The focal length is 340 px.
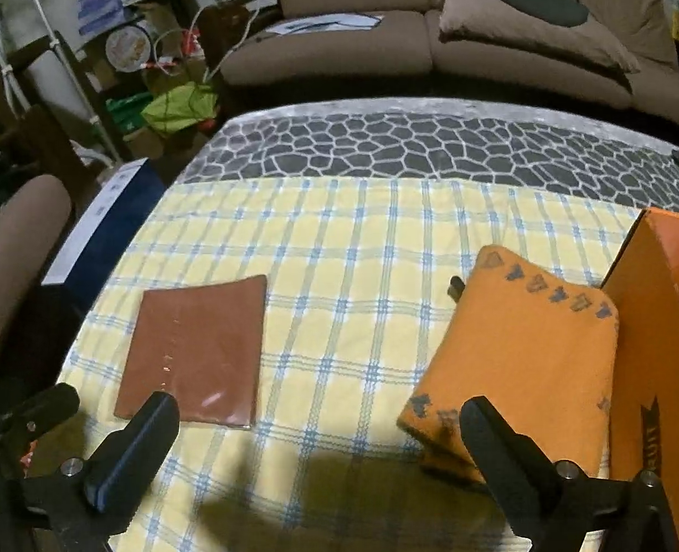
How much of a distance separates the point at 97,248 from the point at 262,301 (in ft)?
1.95

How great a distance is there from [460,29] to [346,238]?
0.75 m

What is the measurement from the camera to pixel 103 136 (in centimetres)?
89.2

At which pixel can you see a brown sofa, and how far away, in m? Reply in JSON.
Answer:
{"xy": [439, 28], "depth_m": 0.679}

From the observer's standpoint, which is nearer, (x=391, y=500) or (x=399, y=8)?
(x=391, y=500)

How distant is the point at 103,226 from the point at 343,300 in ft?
2.16

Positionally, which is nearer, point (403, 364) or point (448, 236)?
point (403, 364)

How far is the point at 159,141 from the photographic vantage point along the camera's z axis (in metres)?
1.23

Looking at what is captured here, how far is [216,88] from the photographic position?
0.95 metres

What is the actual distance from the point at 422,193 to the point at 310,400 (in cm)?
20.0

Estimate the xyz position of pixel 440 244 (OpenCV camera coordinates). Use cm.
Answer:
(7.8, -2.5, 25.5)

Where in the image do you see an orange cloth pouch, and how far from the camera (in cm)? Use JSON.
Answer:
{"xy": [517, 361], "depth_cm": 16.3}

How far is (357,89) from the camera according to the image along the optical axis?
0.84m

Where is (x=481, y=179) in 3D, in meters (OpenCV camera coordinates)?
(0.138, -0.095, 0.303)

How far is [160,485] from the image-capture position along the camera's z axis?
166mm

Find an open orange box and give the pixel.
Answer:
[661, 372]

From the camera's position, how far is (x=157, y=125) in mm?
1026

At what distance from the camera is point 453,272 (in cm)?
23.7

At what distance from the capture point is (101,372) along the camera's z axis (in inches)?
8.79

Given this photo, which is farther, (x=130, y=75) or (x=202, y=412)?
(x=130, y=75)
